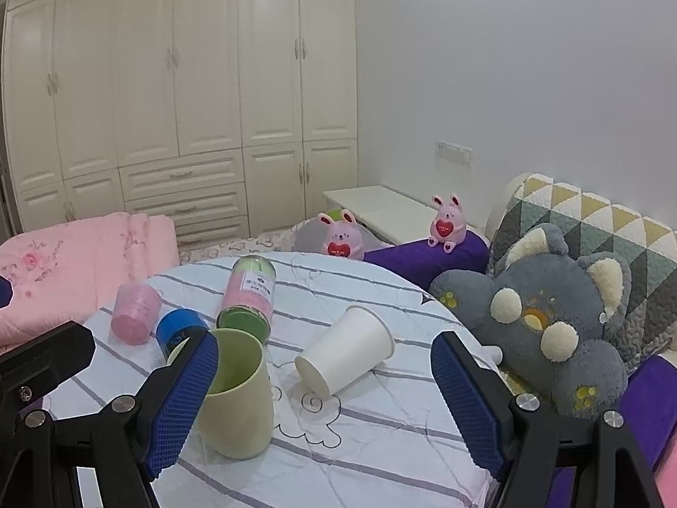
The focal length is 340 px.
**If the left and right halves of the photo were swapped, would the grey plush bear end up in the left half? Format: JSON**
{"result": "yes"}

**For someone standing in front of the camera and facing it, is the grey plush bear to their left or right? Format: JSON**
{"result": "left"}

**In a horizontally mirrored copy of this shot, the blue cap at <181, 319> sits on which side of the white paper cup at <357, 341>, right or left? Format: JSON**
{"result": "right"}

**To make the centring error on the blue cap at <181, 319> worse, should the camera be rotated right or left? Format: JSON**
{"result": "right"}

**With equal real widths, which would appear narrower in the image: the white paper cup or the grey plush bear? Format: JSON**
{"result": "the grey plush bear"}

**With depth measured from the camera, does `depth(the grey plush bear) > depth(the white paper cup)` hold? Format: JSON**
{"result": "yes"}

